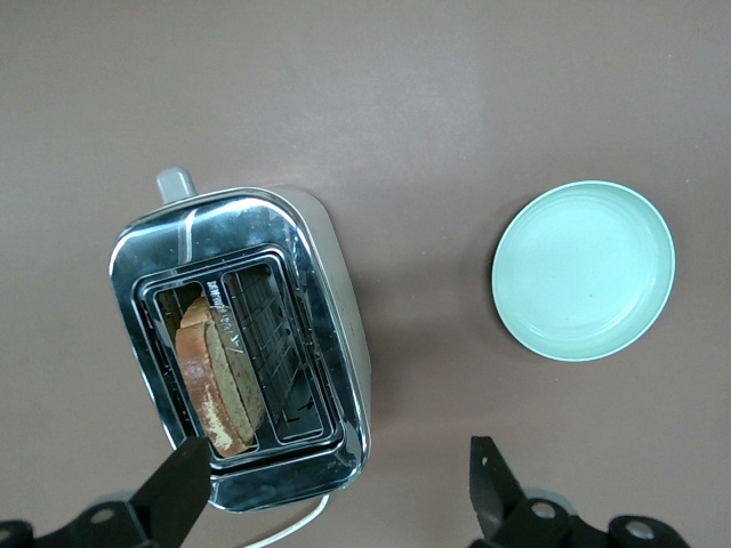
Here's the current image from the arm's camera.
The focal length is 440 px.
The horizontal direction the pale green plate near <585, 263> must move in the image to reach the chrome two-slot toaster is left.
the pale green plate near <585, 263> is the destination; in depth from the camera, the chrome two-slot toaster goes farther
